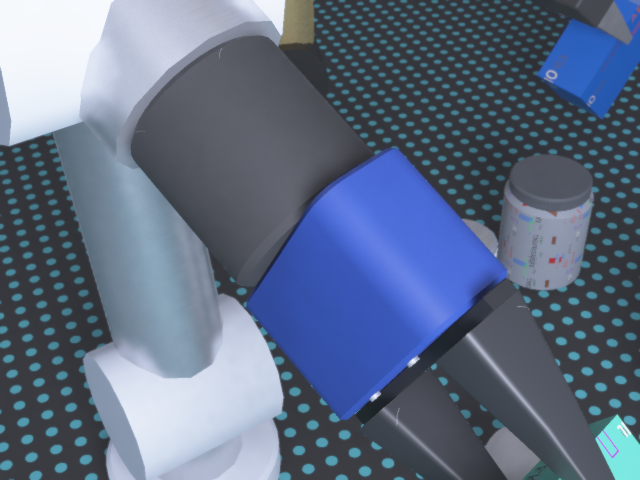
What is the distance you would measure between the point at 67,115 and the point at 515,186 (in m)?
0.639

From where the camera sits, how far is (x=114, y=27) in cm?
36.0

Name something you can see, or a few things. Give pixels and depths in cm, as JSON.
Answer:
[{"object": "jar", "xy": [545, 221], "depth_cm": 94.7}]

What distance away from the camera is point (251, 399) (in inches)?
29.39

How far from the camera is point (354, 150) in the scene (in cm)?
36.4

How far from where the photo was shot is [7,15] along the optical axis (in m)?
0.342

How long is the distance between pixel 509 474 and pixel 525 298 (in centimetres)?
26.2

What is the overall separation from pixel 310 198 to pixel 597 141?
947mm

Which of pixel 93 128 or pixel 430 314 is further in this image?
pixel 93 128

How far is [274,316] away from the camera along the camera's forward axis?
1.272ft

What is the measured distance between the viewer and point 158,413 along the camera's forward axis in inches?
27.98

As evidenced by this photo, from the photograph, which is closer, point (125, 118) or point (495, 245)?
point (125, 118)

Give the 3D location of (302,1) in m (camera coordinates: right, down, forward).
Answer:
(-0.019, -0.253, 1.038)

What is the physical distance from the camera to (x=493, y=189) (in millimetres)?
1148

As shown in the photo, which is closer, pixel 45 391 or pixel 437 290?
pixel 437 290

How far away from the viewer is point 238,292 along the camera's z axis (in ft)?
3.340

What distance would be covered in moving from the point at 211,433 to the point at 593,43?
0.670 metres

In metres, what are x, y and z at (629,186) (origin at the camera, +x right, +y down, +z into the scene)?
(0.362, -0.063, 1.146)
